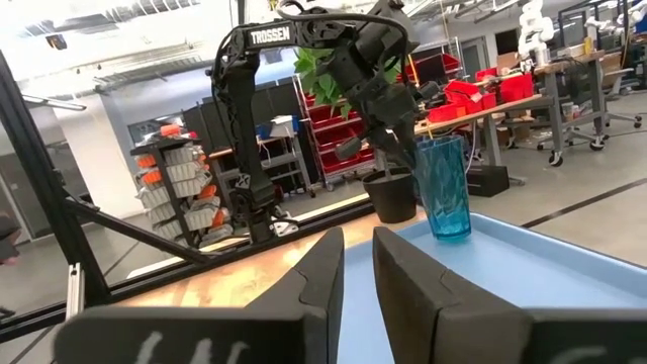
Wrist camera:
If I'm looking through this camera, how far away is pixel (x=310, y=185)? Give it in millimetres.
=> The depth of pixel (x=310, y=185) is 3762 mm.
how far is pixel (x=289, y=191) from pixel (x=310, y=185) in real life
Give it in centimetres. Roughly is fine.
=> The estimated distance from pixel (x=289, y=191) to pixel (x=310, y=185) is 26 cm.
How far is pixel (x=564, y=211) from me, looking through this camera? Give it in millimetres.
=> The camera is separated from pixel (x=564, y=211) by 2017 mm.
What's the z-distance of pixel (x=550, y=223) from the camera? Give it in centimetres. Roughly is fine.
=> From the lens, pixel (x=550, y=223) is about 192 cm away.
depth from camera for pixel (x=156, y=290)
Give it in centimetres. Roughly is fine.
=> In this image, the depth of pixel (x=156, y=290) is roughly 66 cm.
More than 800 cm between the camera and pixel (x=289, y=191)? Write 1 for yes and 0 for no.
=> 0
